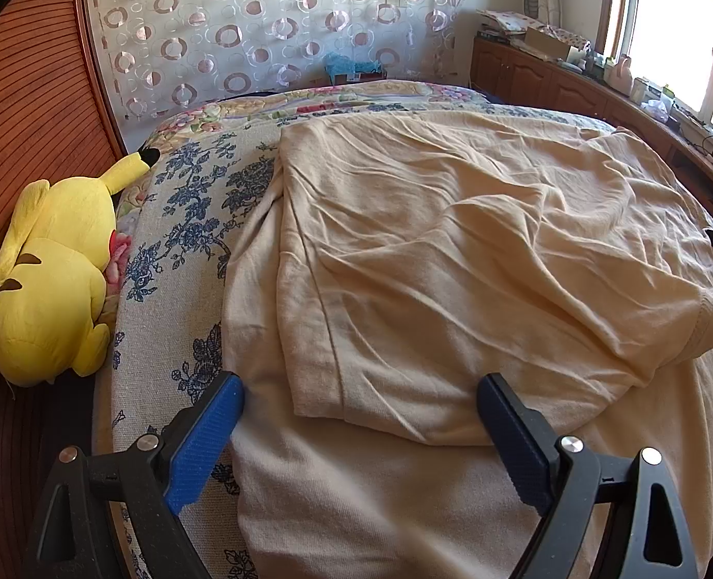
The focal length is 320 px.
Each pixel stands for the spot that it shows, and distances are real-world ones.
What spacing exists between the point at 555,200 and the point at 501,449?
0.157 m

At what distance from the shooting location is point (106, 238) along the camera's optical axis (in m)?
0.405

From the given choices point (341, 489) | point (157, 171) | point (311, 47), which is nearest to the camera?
point (341, 489)

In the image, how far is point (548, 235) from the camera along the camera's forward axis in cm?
13.8

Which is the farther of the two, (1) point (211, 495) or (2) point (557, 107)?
(2) point (557, 107)

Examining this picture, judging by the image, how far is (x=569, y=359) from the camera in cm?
10.2

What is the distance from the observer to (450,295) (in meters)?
0.116

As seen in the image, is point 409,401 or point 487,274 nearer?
point 409,401

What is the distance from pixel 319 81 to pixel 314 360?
1972 mm

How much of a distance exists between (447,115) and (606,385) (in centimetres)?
26.1

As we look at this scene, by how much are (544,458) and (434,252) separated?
0.283 feet

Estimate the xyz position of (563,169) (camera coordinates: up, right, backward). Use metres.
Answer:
(0.103, 0.175, -0.215)

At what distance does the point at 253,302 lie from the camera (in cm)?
12.6

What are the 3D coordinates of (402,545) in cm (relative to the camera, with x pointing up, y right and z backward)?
(-7.8, 1.4, -7.3)

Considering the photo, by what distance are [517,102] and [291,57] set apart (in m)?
1.346

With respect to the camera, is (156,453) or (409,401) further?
(409,401)

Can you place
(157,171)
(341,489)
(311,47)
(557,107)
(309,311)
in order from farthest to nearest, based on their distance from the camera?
(311,47)
(557,107)
(157,171)
(309,311)
(341,489)

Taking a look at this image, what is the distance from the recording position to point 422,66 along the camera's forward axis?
1.644 m

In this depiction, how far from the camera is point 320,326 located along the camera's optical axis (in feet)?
0.372

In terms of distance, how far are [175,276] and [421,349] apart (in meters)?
0.124

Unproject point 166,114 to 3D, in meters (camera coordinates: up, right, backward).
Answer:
(1.043, -1.129, -1.434)

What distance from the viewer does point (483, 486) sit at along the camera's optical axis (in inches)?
3.34

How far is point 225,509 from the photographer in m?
0.083
